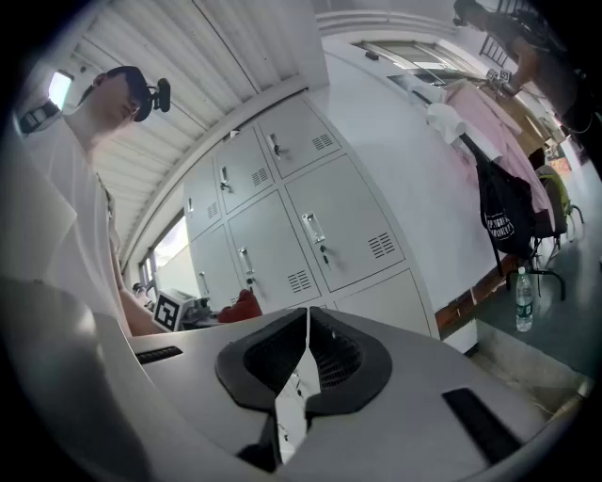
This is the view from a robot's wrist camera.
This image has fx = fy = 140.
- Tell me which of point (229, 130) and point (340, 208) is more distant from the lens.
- Point (229, 130)
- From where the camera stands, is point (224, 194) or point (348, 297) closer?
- Point (348, 297)
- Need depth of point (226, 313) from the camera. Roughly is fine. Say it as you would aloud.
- Twenty-one centimetres
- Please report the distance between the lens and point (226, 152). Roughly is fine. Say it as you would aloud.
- Sixty-two centimetres
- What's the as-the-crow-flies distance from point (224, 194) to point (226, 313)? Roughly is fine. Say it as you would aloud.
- Fifty-five centimetres
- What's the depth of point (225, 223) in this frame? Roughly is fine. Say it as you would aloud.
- Fifty-seven centimetres
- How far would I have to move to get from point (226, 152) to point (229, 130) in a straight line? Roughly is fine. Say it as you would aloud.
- Eighty centimetres
